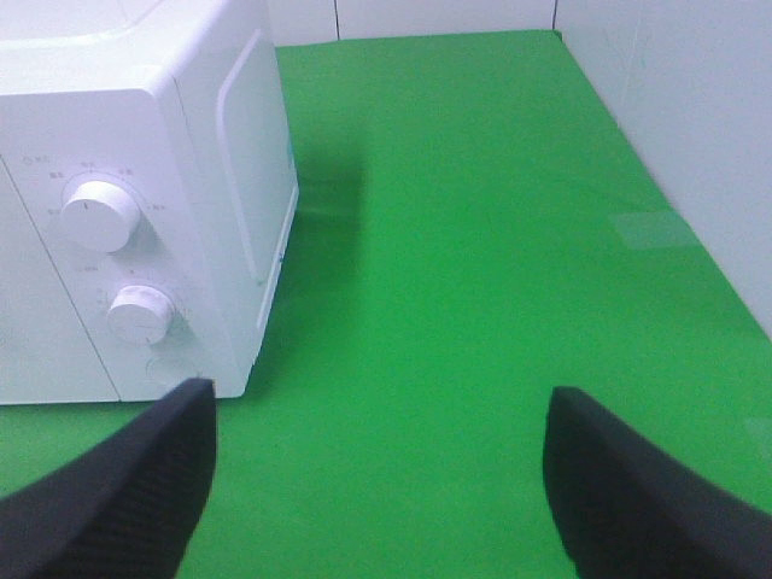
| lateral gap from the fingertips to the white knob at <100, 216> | left 5.9in |
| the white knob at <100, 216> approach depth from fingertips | 8.7in |
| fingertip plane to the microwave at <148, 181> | 9.1in |
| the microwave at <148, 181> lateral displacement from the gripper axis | left 5.0in |
